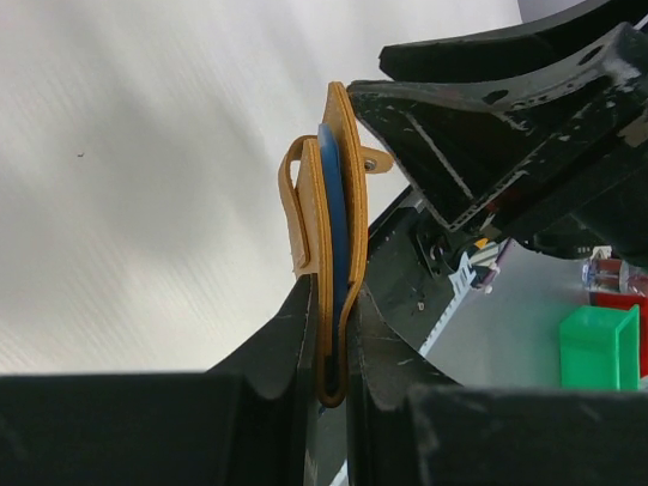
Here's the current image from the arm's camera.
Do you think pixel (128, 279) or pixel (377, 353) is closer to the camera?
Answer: Pixel (377, 353)
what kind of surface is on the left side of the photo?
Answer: a plain, pale, whitish surface
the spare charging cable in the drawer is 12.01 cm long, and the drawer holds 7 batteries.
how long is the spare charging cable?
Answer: 12.01 cm
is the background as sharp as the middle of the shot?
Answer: no, it's a bit softer and grainy
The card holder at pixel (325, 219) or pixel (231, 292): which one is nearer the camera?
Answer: The card holder at pixel (325, 219)
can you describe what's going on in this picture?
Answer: a dark gripper is holding a tan leather-looking item with stitched edges and something blue tucked inside it. a pale surface fills the left side, and a worn black mechanical part reaches in from the upper right. further back on the right there's a grey surface with a bright green container, something red and some clutter.
